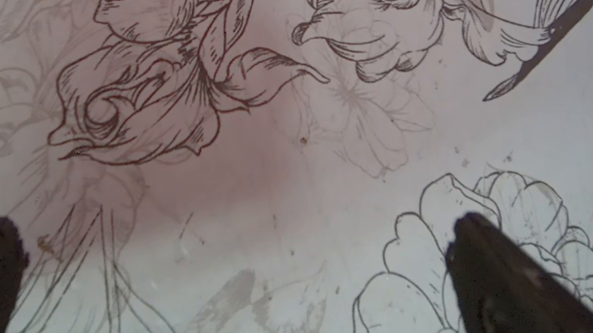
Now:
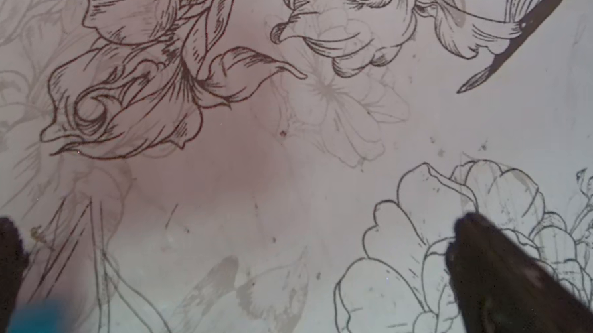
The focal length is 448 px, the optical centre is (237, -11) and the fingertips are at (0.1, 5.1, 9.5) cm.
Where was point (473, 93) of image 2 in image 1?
[499, 101]
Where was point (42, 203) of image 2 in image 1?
[50, 211]
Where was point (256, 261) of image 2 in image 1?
[274, 274]
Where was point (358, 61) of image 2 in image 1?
[383, 65]
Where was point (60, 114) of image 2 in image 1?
[70, 116]
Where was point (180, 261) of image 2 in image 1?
[195, 273]
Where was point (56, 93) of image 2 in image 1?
[65, 93]
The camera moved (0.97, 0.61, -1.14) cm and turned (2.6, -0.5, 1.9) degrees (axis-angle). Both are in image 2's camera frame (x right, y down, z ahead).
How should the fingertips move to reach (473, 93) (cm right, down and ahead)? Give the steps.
Same point in image 1: (499, 101)
Lens distortion: small
Corrected for the turn = (499, 101) rotated by (-2.6, 0.5, -1.9) degrees = (511, 114)
Shift in x = 511 - 473 = 38 px
Pixels from centre = 511 - 237 = 274 px
Depth = (focal length · move right - pixels from centre · move ahead) / shift = (448 · 0.97 - 274 · (-1.14)) / 38 = (434.56 - (-312.36)) / 38 = 746.92 / 38 = 19.7 cm
Right of the camera ≈ 10.4 cm
Down from the camera ≈ 4.2 cm
Offset = (right, down, depth) - fingertips = (10.4, 4.2, 19.7) - (0.1, 5.1, 9.5) = (10.3, -0.9, 10.2) cm
Would closing now pinch that exact spot? no
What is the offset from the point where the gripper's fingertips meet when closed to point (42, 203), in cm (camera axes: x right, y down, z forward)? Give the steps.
Same point in image 1: (50, 211)
Lens distortion: small
Corrected for the turn = (50, 211) rotated by (-2.6, 0.5, -1.9) degrees = (58, 242)
Shift in y = 242 - 203 = 39 px
Pixels from centre = 242 - (-11) = 253 px
Depth = (focal length · move down - pixels from centre · move ahead) / shift = (448 · 0.61 - 253 · (-1.14)) / 39 = (273.28 - (-288.42)) / 39 = 561.7 / 39 = 14.4 cm
Right of the camera ≈ -6.3 cm
Down from the camera ≈ 6.4 cm
Offset = (right, down, depth) - fingertips = (-6.3, 6.4, 14.4) - (0.1, 5.1, 9.5) = (-6.4, 1.3, 4.9) cm
Would closing now pinch that exact spot? no
